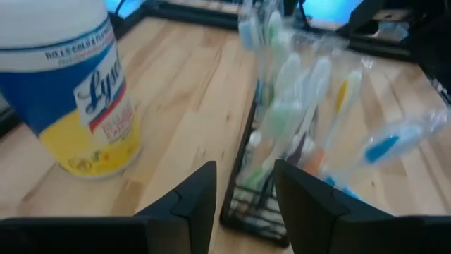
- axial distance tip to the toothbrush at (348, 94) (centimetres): 5.4
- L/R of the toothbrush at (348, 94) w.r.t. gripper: right
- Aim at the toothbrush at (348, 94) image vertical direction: up
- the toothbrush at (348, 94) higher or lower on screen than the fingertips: higher
